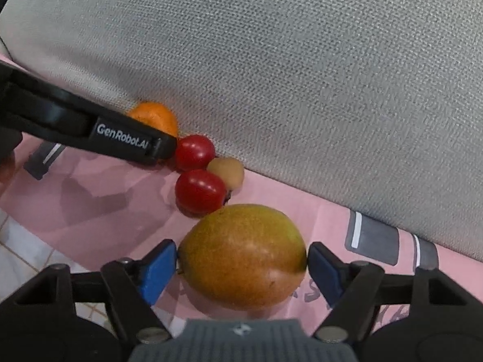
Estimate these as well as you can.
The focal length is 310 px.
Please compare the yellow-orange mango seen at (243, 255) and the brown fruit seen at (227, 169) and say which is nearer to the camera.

yellow-orange mango

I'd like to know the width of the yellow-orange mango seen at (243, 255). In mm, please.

58

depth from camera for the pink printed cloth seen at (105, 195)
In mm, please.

217

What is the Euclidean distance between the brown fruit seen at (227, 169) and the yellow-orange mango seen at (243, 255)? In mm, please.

111

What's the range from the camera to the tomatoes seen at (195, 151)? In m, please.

0.232

